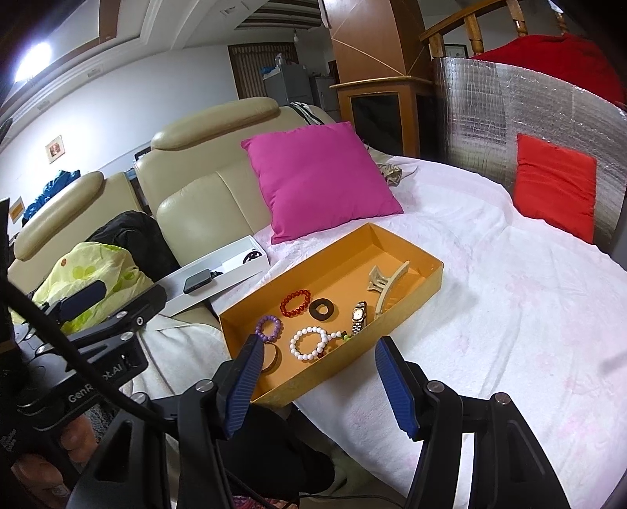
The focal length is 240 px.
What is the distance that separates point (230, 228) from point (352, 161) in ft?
1.339

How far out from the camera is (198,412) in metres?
0.067

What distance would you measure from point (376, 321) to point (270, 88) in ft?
15.835

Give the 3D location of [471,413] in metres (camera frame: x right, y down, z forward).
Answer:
(0.059, 0.053, 0.067)

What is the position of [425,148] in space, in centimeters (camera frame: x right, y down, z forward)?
(51.6, -60.4, 94.8)

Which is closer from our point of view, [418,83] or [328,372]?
[328,372]

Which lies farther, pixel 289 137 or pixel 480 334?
pixel 289 137

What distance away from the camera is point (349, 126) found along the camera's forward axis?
720mm

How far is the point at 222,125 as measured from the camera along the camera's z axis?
0.688m

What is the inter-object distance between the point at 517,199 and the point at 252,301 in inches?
38.16

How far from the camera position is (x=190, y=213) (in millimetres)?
627

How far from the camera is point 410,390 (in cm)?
8.2

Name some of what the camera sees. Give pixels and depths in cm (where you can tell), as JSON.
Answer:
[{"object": "orange tray", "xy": [427, 290], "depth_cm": 36.6}, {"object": "bangle", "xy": [270, 358]}]

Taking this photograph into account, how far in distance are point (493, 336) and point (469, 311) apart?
65mm

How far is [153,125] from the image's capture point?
2.633 metres

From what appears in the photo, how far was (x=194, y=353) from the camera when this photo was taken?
0.410 meters

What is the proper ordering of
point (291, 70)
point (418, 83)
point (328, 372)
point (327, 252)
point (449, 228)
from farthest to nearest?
point (291, 70) → point (418, 83) → point (449, 228) → point (327, 252) → point (328, 372)

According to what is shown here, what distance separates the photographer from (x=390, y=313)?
1.101ft
